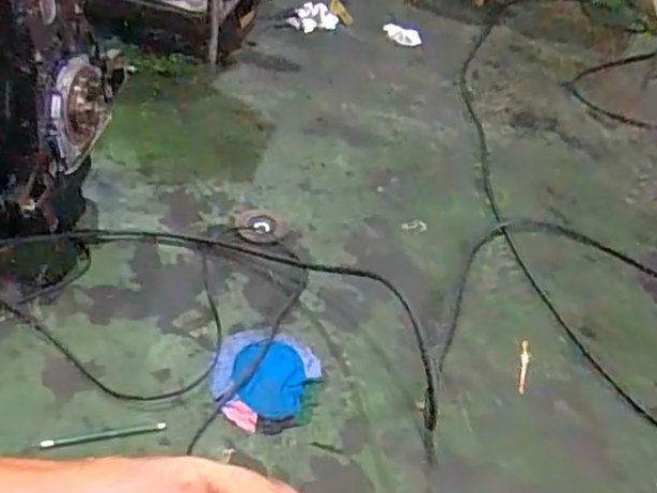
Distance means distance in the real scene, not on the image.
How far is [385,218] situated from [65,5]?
72.5 cm

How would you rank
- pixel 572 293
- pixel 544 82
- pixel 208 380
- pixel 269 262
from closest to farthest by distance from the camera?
1. pixel 208 380
2. pixel 269 262
3. pixel 572 293
4. pixel 544 82

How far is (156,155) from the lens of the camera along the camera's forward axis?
140.5 cm

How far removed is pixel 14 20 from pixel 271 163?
2.231 feet

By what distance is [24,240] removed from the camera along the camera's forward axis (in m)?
1.082

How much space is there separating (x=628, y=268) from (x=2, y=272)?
1.141 metres

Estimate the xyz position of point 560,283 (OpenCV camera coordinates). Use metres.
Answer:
(0.432, 0.069, 1.294)

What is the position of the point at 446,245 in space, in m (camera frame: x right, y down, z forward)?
(0.226, -0.003, 1.314)

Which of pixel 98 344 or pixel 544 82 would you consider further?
pixel 544 82

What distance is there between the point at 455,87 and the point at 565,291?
803mm

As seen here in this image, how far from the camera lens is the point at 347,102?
1701 millimetres

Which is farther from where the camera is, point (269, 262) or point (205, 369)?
point (269, 262)

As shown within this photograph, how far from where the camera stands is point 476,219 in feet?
4.548

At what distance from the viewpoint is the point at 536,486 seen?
915 millimetres

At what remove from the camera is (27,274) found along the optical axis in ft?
3.408

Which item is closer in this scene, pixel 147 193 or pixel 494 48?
pixel 147 193

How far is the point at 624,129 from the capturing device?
72.10 inches

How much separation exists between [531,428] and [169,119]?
1030 millimetres

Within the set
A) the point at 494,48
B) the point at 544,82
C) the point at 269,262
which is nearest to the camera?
the point at 269,262

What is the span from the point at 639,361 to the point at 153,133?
1.068 m

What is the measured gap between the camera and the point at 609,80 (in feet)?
7.352

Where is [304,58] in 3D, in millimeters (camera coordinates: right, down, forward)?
(-69, -540, 1879)

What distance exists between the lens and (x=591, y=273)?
1306 millimetres
